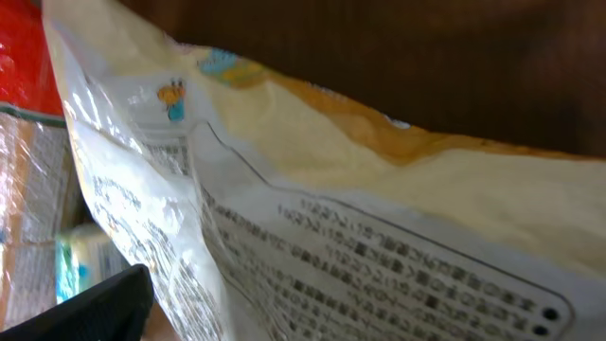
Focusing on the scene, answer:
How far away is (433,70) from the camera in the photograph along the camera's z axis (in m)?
0.100

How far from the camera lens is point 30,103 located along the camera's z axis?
0.162 meters

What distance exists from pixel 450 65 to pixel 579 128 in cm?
3.8

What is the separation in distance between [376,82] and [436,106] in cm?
2.2

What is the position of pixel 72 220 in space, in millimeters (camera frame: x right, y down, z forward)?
(-147, 33, 197)

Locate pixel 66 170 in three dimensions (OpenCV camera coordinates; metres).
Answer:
(-0.140, 0.000, 0.183)

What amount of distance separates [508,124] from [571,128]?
0.015m

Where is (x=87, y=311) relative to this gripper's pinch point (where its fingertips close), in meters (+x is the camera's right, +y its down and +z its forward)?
(-0.047, -0.003, -0.027)

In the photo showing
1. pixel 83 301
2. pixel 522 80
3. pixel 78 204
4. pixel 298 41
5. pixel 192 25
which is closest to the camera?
pixel 83 301

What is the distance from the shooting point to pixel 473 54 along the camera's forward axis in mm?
94

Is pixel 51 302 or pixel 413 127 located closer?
pixel 413 127

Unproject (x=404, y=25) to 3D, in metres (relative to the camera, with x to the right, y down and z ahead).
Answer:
(0.035, -0.049, 0.103)

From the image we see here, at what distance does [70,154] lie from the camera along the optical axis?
0.180 metres

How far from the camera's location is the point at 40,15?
0.515 feet

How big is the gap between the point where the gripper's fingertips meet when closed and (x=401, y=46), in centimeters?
8.5

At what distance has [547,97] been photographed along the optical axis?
86 mm

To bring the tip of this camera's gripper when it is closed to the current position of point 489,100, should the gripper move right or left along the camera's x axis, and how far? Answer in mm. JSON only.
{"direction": "right", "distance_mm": 58}

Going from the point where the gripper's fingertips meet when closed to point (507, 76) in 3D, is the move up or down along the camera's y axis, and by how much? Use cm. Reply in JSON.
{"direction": "up", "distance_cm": 6.2}

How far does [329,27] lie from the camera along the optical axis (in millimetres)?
116

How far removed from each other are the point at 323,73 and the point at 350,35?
0.017m

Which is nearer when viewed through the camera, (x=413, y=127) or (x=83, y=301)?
(x=83, y=301)

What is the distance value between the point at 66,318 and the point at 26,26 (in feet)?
0.537

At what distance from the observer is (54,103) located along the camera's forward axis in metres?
0.166

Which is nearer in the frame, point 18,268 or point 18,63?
point 18,63

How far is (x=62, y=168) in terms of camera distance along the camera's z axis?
7.13 inches

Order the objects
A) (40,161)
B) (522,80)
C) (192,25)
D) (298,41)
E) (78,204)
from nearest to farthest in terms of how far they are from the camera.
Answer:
(522,80), (298,41), (192,25), (40,161), (78,204)
